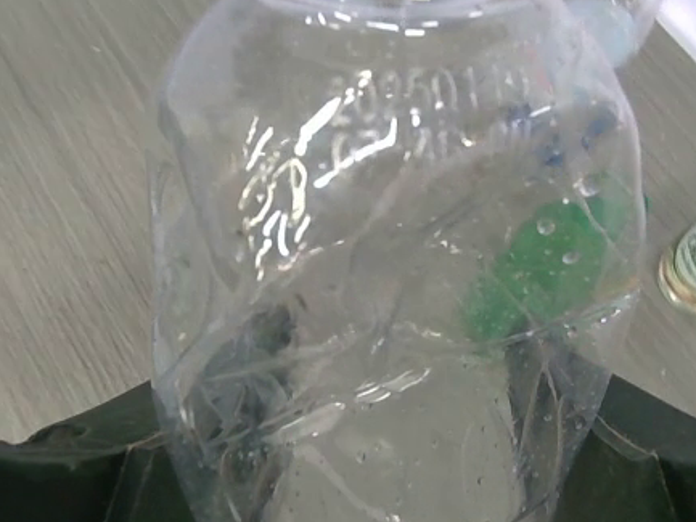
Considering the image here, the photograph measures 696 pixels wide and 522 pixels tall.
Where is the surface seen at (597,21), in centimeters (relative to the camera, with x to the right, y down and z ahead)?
(13.4, -12.9, 32.3)

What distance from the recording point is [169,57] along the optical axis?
46.6 centimetres

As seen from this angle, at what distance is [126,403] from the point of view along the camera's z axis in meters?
0.092

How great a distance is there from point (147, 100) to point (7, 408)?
217mm

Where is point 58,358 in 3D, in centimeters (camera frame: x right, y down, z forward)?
(-15.9, 5.4, 36.4)

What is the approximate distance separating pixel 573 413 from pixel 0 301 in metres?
0.365

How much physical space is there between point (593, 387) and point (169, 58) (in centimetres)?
44.0

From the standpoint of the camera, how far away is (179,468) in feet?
0.271

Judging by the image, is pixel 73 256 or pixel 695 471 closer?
pixel 695 471

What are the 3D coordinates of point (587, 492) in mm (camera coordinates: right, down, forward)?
(31, 30, 79)

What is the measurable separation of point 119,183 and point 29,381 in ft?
0.432

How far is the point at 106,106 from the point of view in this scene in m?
0.440

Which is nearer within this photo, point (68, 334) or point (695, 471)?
point (695, 471)

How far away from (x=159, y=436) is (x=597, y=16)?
0.327 metres

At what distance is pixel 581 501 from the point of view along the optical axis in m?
0.083

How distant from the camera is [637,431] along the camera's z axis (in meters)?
0.074

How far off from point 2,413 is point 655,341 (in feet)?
1.330

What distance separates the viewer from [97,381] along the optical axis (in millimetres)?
362

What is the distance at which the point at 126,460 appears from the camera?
68 mm

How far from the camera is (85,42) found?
461 millimetres
